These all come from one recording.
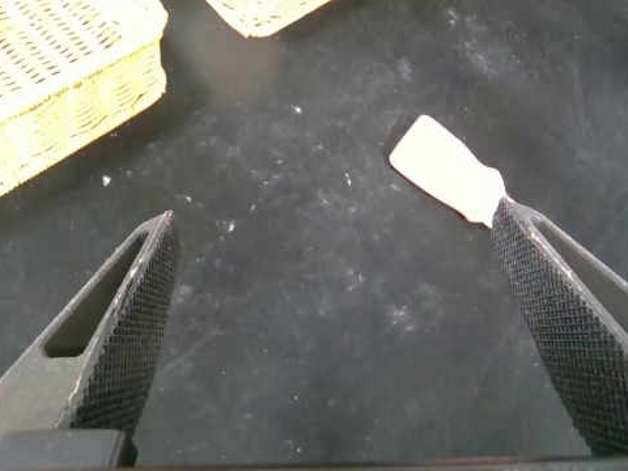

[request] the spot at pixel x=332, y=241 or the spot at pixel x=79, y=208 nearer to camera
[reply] the spot at pixel x=79, y=208
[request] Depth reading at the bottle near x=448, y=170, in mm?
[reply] 351 millimeters
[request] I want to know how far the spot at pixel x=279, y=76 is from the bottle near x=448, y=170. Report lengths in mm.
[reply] 163 millimeters
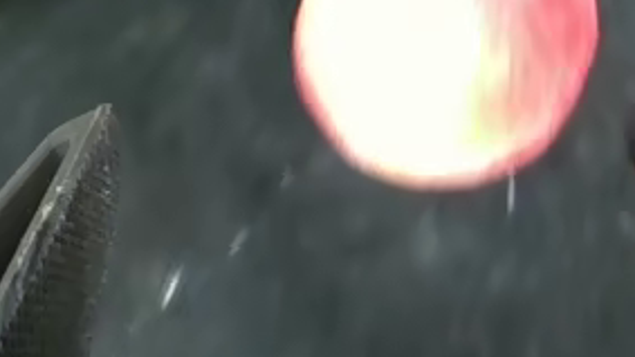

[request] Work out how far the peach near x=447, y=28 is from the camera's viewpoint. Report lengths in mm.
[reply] 148 millimeters
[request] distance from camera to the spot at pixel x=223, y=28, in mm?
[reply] 195 millimeters
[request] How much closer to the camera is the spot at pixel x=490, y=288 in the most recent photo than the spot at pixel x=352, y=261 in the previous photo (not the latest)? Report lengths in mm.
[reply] 101 millimeters
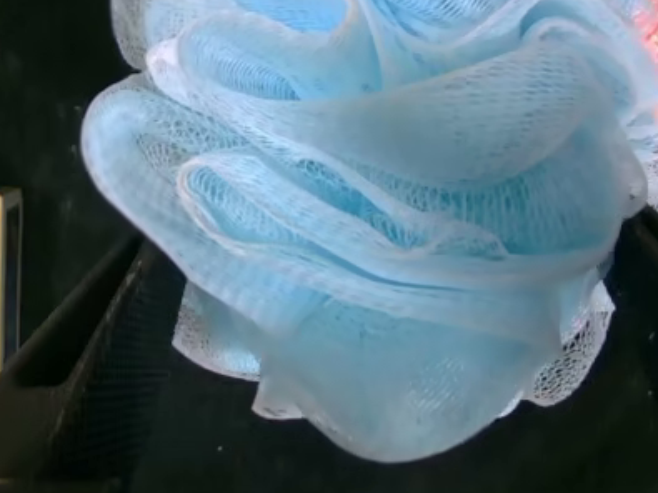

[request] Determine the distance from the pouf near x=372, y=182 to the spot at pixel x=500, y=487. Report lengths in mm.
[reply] 198 millimeters
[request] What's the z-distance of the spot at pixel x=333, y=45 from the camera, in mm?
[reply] 87 millimeters
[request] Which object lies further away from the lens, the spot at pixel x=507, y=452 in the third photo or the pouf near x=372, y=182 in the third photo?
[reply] the spot at pixel x=507, y=452 in the third photo
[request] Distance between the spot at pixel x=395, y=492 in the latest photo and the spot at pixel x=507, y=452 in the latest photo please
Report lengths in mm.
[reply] 51 millimeters
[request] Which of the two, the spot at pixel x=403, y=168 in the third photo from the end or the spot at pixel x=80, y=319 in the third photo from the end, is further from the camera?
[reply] the spot at pixel x=403, y=168 in the third photo from the end
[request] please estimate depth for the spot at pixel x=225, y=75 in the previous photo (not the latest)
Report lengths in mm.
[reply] 197 millimeters
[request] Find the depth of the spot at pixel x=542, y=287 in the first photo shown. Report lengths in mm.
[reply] 98 millimeters
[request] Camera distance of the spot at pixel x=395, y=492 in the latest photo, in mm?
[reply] 224 millimeters
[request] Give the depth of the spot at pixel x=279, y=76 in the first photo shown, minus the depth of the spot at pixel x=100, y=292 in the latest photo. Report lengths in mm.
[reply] 271 millimeters
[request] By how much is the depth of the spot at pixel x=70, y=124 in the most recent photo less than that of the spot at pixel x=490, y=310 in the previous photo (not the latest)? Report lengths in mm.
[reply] 54 millimeters
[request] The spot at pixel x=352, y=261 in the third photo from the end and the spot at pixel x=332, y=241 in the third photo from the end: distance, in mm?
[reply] 21 millimeters
